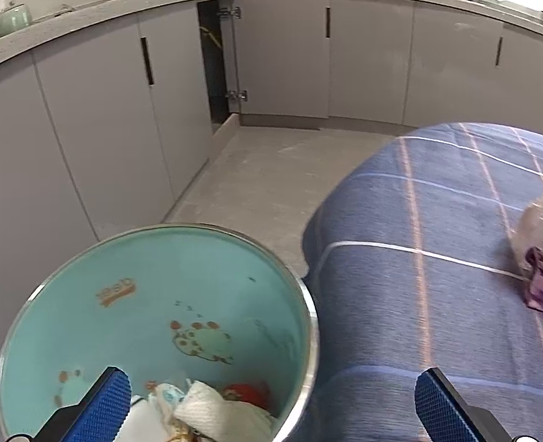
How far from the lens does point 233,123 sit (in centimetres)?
179.0

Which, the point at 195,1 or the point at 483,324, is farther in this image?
the point at 195,1

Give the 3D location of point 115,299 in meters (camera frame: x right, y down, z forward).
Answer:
(-0.141, 0.067, 0.293)

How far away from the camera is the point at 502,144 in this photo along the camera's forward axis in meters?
0.364

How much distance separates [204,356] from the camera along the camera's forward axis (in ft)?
1.212

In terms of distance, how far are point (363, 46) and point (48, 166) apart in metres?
1.405

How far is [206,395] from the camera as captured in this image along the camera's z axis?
1.027 ft

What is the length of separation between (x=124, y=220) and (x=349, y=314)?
33.81 inches

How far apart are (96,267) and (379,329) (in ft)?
0.747

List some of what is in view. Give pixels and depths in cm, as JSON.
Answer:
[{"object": "teal bin", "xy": [156, 308], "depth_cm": 32.2}]

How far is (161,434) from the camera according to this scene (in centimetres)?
29.1

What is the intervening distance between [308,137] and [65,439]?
5.785 ft

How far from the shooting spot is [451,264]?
211 millimetres

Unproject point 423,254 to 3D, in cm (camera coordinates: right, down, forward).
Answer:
(9.9, 2.0, 21.8)

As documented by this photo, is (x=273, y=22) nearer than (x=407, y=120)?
Yes

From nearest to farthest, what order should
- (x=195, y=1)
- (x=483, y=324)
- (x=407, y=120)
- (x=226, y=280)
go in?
(x=483, y=324), (x=226, y=280), (x=195, y=1), (x=407, y=120)

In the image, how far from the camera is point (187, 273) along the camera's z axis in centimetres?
30.2

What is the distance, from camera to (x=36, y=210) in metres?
0.595
